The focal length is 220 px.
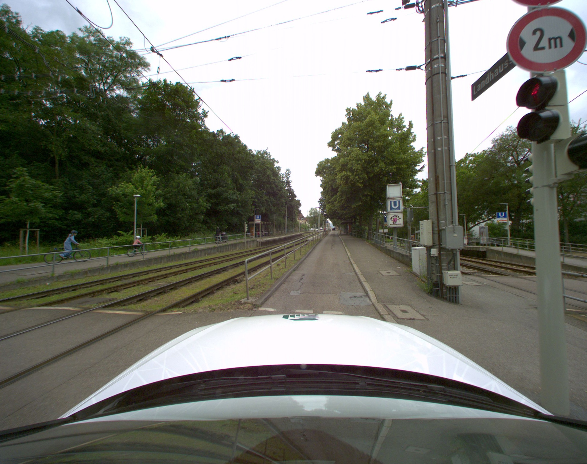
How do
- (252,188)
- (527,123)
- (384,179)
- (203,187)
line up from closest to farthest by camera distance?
(527,123) < (384,179) < (203,187) < (252,188)

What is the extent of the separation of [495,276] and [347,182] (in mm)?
11459

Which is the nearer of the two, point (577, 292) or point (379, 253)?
point (577, 292)

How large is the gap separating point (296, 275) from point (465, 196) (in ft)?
130

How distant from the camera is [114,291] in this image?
7134 mm

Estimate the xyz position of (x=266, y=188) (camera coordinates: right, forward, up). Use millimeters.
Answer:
(-5730, 40982, 7789)

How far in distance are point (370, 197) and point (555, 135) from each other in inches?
742

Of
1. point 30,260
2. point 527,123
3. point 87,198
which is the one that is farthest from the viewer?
point 87,198

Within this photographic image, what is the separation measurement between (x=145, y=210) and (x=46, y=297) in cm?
1465

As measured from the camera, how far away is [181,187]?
21536 millimetres

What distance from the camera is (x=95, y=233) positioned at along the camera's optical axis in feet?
65.6

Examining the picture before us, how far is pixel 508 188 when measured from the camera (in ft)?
97.4

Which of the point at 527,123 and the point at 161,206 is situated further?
the point at 161,206

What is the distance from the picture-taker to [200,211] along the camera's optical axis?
2443 centimetres

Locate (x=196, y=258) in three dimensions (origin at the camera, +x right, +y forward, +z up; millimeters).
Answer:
(-7828, 16935, -2124)

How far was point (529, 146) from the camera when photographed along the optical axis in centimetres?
200

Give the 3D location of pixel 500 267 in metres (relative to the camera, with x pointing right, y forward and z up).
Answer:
(12.89, 13.93, -2.27)

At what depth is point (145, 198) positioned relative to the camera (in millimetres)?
18180

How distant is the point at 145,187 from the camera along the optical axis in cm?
1837

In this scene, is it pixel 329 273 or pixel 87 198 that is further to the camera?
pixel 87 198

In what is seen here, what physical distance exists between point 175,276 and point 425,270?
950cm

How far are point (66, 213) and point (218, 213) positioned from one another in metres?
15.9

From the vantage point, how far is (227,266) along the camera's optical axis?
11571mm
